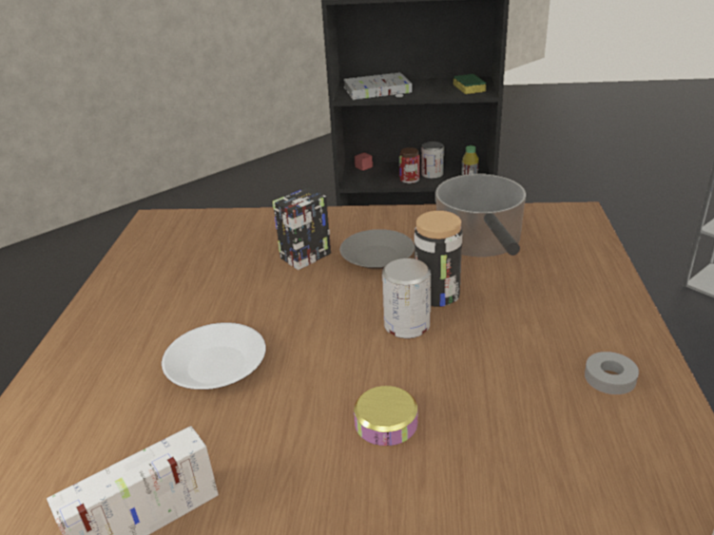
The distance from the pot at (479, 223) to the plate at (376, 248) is 0.21 m.
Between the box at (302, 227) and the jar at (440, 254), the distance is 0.28 m.
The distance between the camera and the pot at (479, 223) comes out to 1.21 m.
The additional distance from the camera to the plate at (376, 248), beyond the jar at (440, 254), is 0.23 m.
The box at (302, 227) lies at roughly 1.21 m from the camera.
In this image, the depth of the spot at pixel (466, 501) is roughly 0.79 m.
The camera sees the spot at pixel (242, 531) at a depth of 0.77 m.
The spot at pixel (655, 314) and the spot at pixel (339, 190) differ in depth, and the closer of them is the spot at pixel (655, 314).
